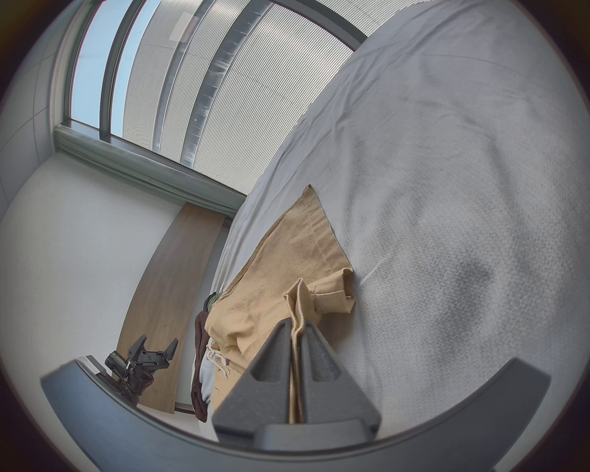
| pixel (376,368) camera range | 7.5 centimetres |
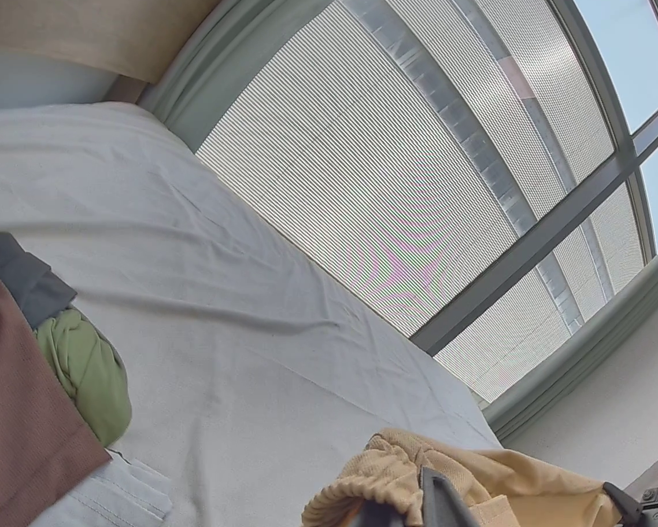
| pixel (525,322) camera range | 144.1 centimetres |
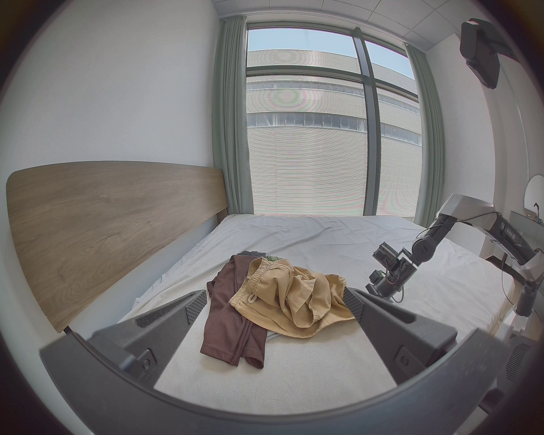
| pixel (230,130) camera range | 123.4 centimetres |
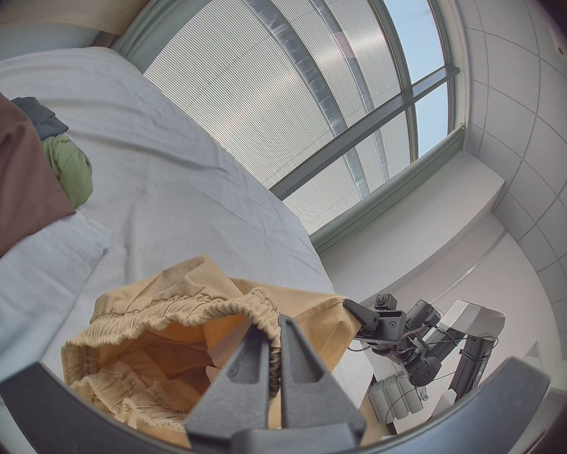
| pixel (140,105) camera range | 41.4 centimetres |
